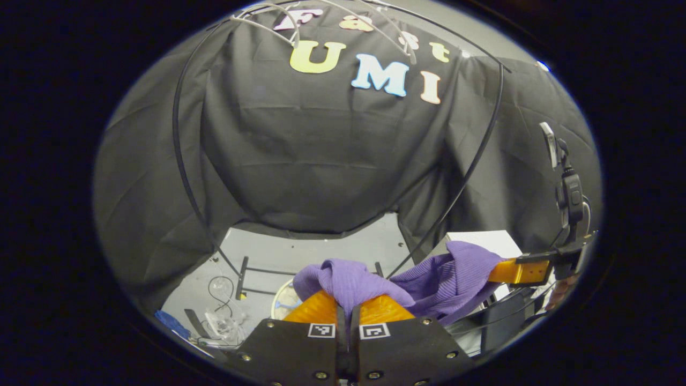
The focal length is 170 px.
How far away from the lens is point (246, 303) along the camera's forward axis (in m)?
0.586

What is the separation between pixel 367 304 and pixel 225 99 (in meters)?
1.087

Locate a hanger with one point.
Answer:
(289, 21)

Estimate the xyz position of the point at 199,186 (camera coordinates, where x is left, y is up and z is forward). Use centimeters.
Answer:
(82.1, 6.0, 70.0)

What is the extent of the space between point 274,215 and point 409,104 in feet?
3.894

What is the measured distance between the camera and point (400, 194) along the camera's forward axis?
125.8 centimetres

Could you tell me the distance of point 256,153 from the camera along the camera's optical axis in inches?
32.48

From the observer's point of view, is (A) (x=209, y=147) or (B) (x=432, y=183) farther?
(B) (x=432, y=183)

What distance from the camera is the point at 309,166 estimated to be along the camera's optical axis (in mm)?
934

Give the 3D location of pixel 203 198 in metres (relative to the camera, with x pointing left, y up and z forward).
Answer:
(0.824, -0.016, 0.748)

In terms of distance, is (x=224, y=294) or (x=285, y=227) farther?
(x=285, y=227)

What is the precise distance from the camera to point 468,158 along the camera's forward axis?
33.09 inches

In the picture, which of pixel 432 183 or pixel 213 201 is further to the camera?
pixel 432 183

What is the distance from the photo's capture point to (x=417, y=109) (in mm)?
890

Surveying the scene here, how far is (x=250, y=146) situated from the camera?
2.611 ft

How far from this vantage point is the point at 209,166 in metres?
0.762

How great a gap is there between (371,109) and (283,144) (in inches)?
21.24

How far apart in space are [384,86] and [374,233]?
1.127m
